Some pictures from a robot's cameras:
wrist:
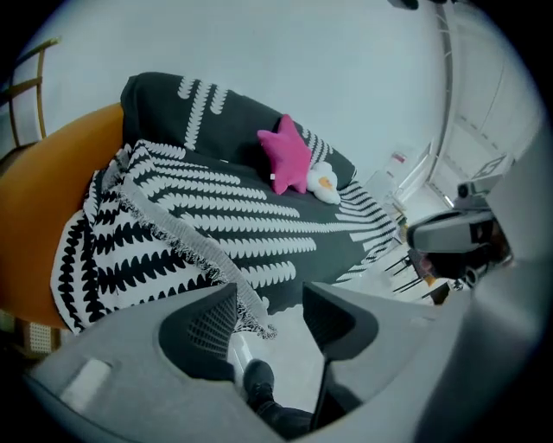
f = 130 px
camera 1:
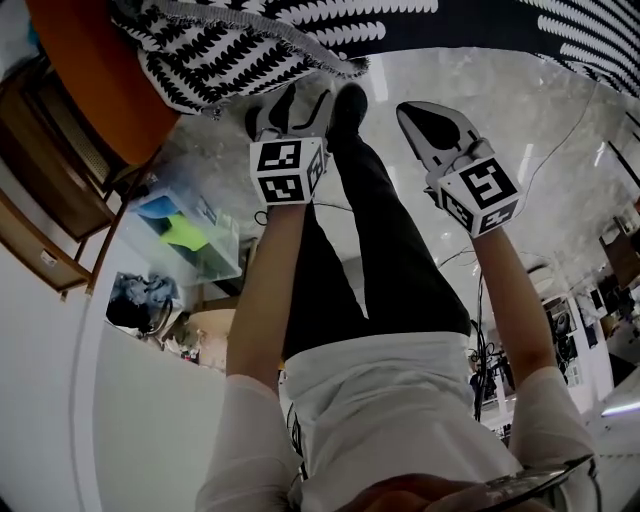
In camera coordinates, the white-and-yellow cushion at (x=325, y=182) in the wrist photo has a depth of thirty-one inches.
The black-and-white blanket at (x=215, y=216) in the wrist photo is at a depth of twelve inches.
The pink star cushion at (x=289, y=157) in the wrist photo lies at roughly twenty inches from the camera.
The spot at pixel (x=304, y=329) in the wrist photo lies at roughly twenty-two inches from the camera.
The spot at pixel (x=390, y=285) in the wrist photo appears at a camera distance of fifty-six inches.
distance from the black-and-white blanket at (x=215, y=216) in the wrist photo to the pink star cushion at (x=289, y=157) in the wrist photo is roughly fifteen inches
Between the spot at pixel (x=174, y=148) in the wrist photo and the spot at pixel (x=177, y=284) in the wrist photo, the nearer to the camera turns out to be the spot at pixel (x=177, y=284) in the wrist photo.
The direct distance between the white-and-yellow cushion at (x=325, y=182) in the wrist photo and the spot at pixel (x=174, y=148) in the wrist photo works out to thirty-two inches.
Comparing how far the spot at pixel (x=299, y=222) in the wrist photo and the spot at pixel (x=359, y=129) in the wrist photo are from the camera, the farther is the spot at pixel (x=359, y=129) in the wrist photo.
